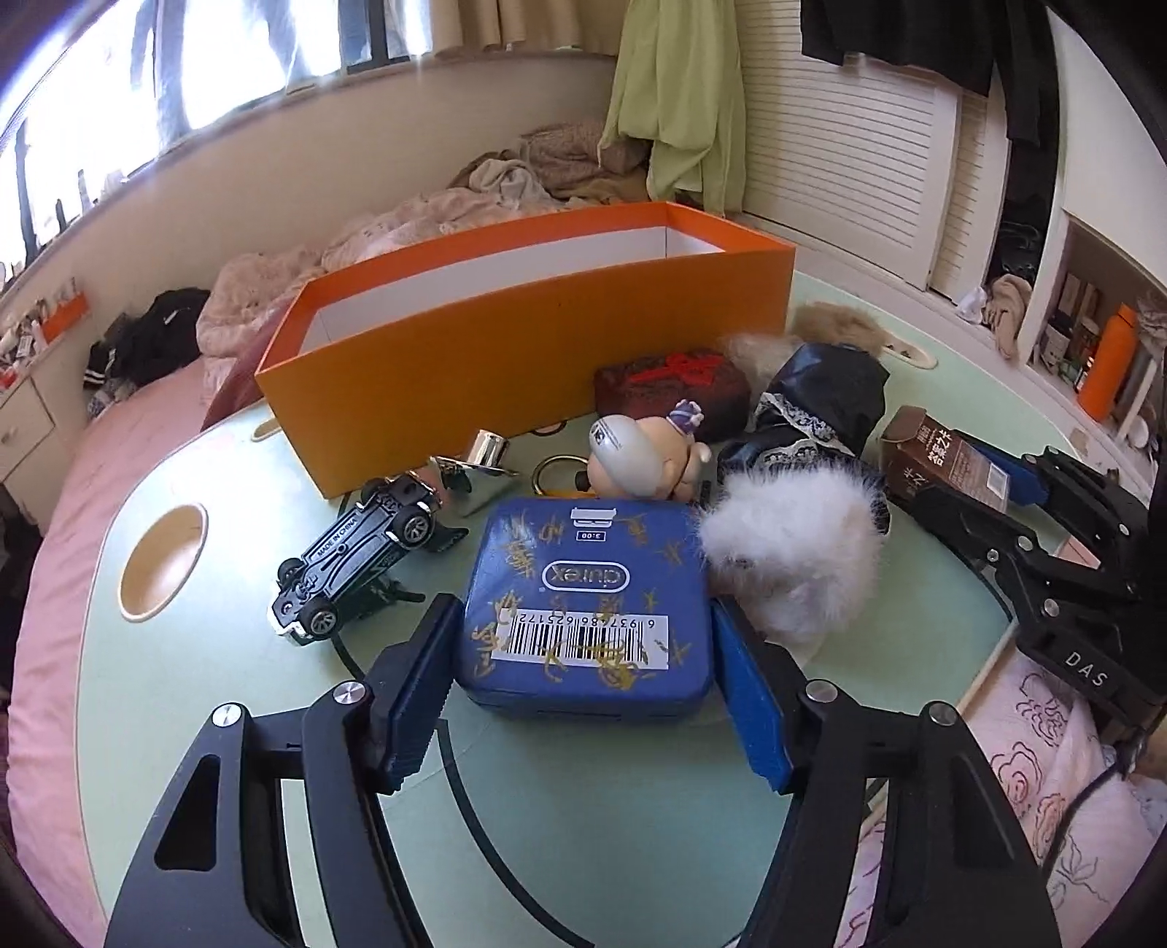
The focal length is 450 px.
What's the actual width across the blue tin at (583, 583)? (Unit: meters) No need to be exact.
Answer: 0.06
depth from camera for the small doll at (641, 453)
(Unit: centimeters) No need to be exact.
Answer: 13
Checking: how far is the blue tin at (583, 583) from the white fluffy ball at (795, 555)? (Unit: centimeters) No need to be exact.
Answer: 5
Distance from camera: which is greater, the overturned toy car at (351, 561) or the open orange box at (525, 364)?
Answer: open orange box
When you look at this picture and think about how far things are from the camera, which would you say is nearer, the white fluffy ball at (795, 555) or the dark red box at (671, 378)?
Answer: white fluffy ball
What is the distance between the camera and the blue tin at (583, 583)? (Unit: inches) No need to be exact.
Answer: 4
